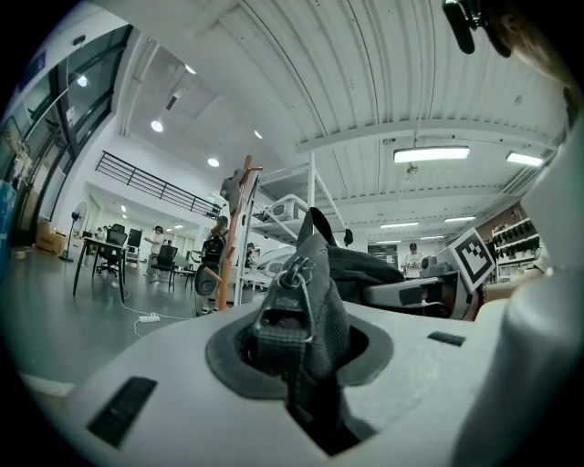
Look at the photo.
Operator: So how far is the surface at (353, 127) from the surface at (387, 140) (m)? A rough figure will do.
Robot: 0.6
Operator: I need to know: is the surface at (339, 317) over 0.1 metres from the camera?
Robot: No
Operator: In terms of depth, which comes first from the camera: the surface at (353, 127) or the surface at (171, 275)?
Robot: surface at (353, 127)
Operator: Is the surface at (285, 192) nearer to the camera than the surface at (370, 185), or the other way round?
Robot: surface at (285, 192)
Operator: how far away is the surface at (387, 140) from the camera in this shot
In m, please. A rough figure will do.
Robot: 1.6
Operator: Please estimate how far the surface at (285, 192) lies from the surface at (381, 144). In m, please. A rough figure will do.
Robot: 1.7
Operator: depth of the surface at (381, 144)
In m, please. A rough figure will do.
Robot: 1.7
